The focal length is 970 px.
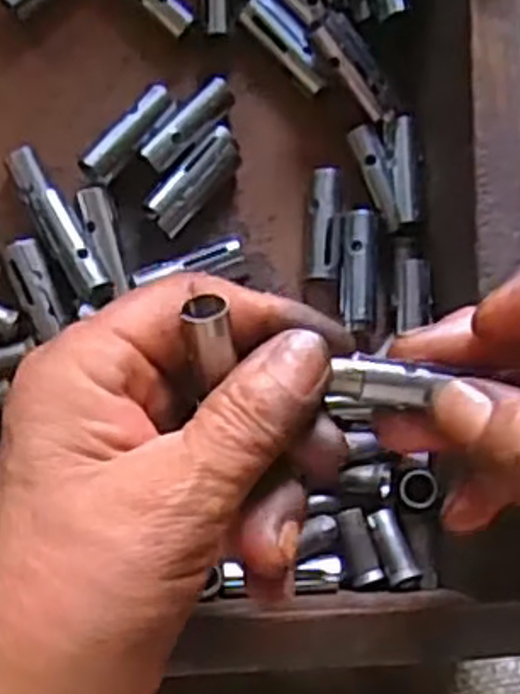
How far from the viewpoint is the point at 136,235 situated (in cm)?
32.8

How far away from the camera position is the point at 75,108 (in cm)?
33.4

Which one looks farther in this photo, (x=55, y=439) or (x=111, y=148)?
(x=111, y=148)

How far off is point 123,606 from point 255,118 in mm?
196

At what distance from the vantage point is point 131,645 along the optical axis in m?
0.200

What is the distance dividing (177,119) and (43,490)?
0.159 meters

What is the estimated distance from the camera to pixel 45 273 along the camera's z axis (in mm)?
315

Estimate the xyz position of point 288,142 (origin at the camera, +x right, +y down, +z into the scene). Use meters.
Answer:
(0.009, -0.069, 0.341)

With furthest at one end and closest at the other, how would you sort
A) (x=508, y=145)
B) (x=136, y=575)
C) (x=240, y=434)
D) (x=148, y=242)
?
(x=148, y=242)
(x=508, y=145)
(x=240, y=434)
(x=136, y=575)

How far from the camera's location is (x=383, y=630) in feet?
0.878

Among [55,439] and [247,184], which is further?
[247,184]

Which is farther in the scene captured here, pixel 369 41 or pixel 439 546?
pixel 369 41

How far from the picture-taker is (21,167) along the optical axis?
31.9cm

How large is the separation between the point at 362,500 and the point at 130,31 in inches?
6.92

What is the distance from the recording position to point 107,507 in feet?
0.675

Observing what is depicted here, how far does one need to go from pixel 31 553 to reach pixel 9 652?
0.068 feet

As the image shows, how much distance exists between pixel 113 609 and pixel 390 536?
0.134 meters

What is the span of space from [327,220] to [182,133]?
55 mm

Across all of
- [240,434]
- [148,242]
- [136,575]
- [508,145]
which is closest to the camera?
[136,575]

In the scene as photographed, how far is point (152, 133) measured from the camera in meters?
0.326

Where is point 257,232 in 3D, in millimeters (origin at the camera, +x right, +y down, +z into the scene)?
(-1, -38, 337)

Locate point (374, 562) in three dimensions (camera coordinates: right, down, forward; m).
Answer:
(0.037, 0.069, 0.308)

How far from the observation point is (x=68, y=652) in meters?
0.194
